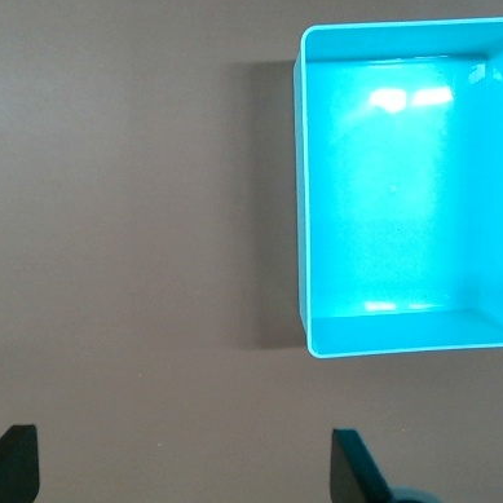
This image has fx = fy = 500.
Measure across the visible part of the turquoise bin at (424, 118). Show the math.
Actual span: about 32.7 cm
Opposite edges: (425, 22), (433, 349)
Span in the image = sqrt((433 - 425)^2 + (349 - 22)^2) = 327 px
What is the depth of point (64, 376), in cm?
61.9
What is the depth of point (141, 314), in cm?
60.8
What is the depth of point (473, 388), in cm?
63.7
